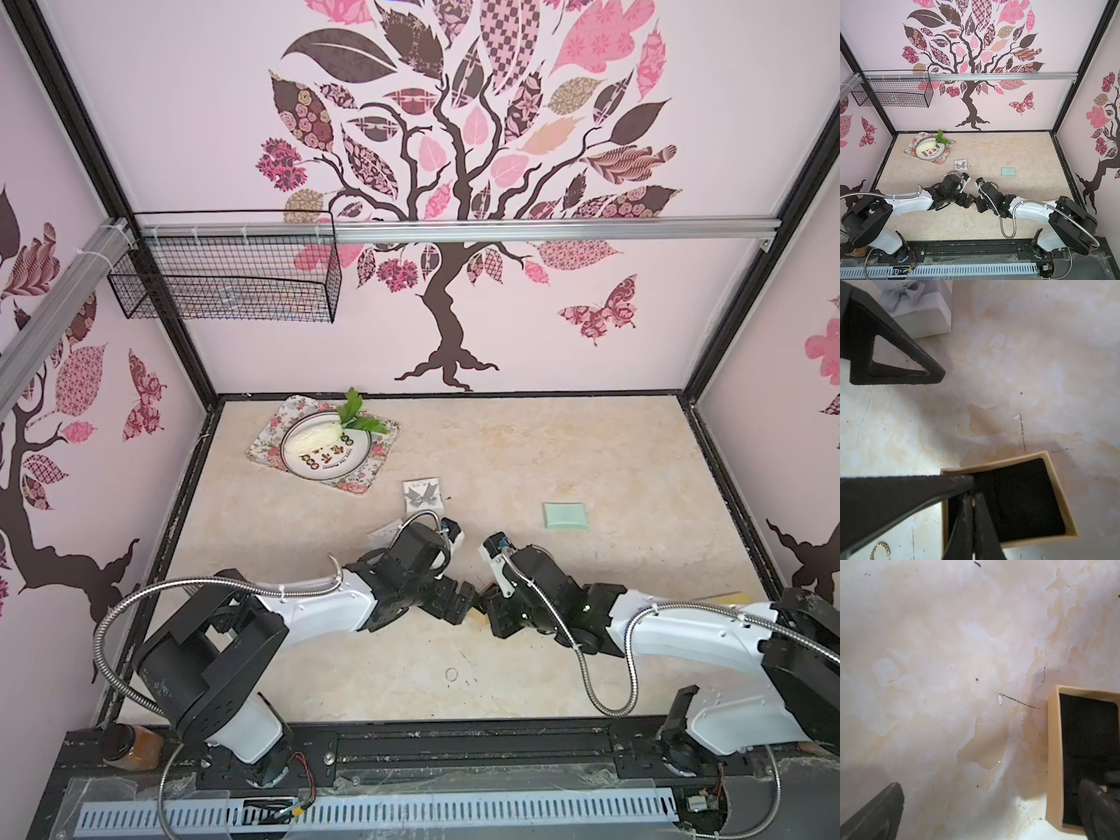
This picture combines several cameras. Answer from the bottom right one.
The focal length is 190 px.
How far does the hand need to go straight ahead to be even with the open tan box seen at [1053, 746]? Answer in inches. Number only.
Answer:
1.2
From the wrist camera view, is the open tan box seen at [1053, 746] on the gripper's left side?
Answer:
No.
